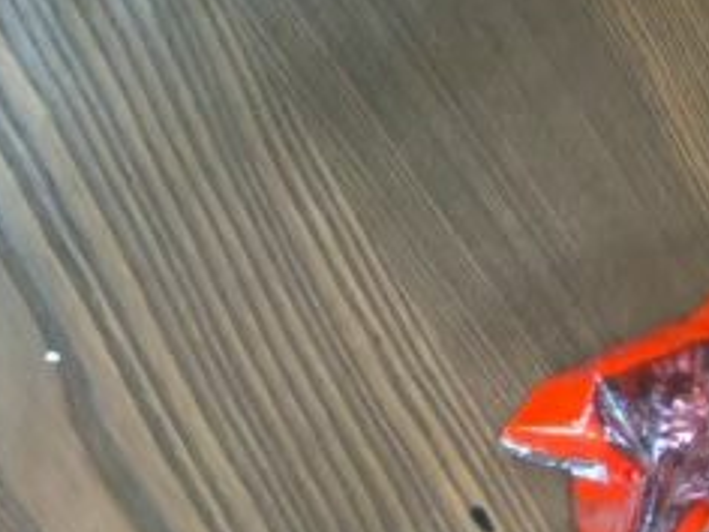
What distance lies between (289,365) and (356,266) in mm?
43

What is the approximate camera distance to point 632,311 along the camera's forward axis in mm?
377

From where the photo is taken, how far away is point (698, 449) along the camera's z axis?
339 millimetres

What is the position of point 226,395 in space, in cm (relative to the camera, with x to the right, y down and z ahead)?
(-4.5, 4.5, 36.0)

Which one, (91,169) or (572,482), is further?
(572,482)

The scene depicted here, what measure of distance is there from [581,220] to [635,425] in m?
0.080

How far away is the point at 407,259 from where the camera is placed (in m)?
0.363

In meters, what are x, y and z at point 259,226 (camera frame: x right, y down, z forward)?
(-0.033, -0.015, 0.355)

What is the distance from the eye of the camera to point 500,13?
0.359 meters

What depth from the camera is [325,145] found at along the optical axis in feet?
1.165

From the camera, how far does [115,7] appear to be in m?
0.341

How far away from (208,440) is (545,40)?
0.192 m

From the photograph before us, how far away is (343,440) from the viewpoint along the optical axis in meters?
0.367

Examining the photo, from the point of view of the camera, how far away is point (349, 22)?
13.85 inches

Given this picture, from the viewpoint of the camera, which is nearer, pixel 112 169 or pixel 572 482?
pixel 112 169

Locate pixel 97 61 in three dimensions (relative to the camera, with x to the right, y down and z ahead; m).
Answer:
(-0.089, -0.071, 0.342)

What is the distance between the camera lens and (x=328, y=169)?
0.356m

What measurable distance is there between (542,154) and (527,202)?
0.019 meters

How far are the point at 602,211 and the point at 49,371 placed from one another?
209 mm
